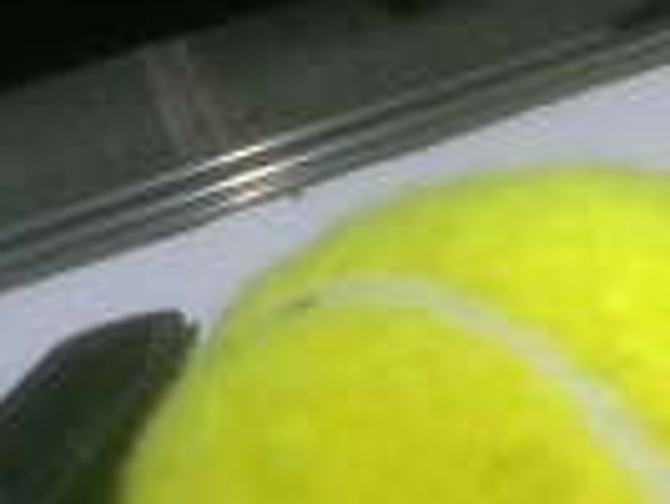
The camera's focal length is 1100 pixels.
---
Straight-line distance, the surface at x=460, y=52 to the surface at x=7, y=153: 0.56m.
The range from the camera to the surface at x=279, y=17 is 1.45m.
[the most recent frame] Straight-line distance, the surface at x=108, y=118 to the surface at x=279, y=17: 0.26m.
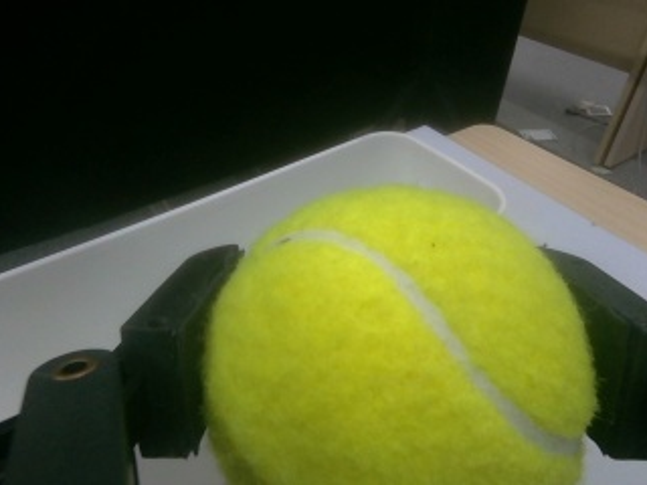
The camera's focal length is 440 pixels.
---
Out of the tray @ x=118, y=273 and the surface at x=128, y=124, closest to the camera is the tray @ x=118, y=273.
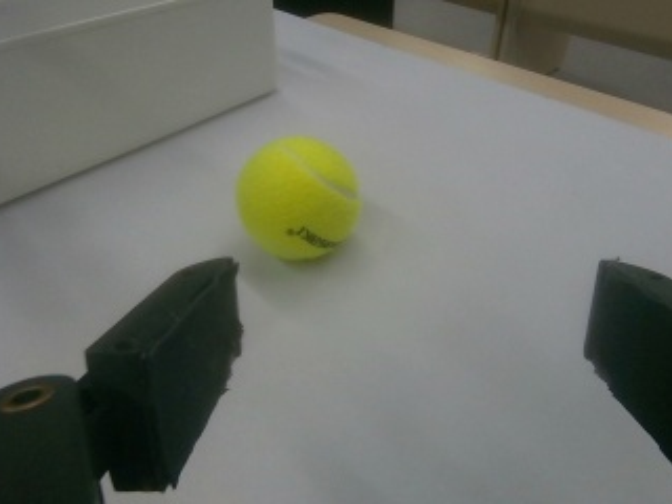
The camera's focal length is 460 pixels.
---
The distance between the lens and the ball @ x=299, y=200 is 0.22m.
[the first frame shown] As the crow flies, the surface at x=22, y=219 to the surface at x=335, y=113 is 0.37m.
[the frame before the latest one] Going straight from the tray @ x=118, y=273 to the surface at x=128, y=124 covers 1.01m.
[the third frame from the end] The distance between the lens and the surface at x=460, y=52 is 1.38m.
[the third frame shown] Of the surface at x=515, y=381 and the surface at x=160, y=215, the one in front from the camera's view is the surface at x=515, y=381.
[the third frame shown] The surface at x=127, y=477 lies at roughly 0.07m from the camera.
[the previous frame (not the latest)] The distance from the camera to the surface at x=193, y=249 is 0.23m.
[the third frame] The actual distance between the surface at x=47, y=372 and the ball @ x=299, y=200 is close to 0.14m.
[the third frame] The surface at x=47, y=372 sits 0.22m from the camera.
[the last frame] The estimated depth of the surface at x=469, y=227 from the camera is 0.28m.
